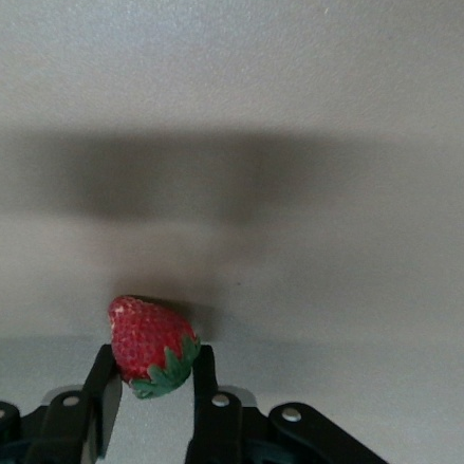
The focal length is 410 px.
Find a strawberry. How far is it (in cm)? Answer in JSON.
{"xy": [154, 342], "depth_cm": 13.7}
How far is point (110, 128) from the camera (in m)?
0.130
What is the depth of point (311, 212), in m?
0.140
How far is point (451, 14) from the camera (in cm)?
12.0
